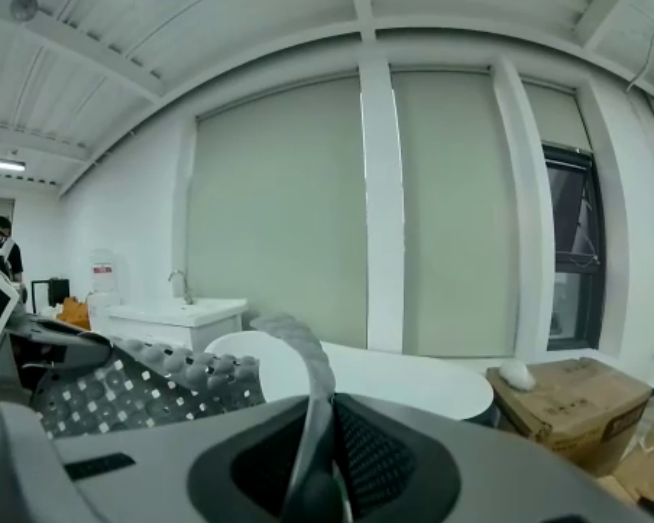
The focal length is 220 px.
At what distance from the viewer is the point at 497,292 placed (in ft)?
3.85

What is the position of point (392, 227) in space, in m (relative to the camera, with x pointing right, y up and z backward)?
(0.376, 0.198, -1.226)

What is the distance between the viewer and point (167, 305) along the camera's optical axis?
1310mm

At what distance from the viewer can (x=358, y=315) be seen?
138.1 cm

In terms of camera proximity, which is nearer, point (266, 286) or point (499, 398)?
point (499, 398)

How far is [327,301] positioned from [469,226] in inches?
41.01

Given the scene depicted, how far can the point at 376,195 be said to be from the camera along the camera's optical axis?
1.26m

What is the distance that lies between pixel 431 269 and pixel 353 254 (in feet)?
1.65

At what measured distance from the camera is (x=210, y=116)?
5.815ft

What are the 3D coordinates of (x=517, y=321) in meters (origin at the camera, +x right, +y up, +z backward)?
(1.242, -0.364, -1.120)

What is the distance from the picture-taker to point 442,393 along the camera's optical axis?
888 millimetres

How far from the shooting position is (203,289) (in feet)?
5.50

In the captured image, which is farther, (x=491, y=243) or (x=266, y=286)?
(x=266, y=286)

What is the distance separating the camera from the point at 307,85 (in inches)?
60.73

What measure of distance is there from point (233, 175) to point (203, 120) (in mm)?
825

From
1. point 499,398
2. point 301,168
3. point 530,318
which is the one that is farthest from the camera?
point 301,168

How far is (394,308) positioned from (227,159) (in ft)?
5.66

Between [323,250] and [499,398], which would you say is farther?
[323,250]

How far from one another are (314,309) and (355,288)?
31.4 centimetres

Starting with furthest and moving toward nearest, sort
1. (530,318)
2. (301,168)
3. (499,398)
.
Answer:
(301,168) → (530,318) → (499,398)

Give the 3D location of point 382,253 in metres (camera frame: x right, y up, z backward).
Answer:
(0.318, 0.048, -1.230)

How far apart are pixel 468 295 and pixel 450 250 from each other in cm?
30.4

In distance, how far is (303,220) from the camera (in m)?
1.50
